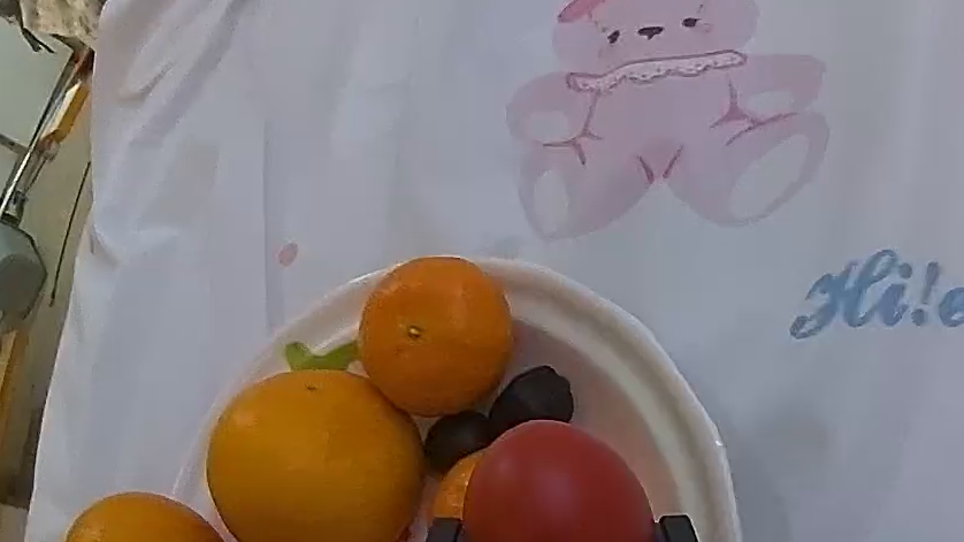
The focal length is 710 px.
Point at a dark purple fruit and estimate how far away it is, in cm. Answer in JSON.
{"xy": [541, 390], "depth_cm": 19.3}
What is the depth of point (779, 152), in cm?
19.6
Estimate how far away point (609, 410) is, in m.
0.189
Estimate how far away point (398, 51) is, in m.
0.277
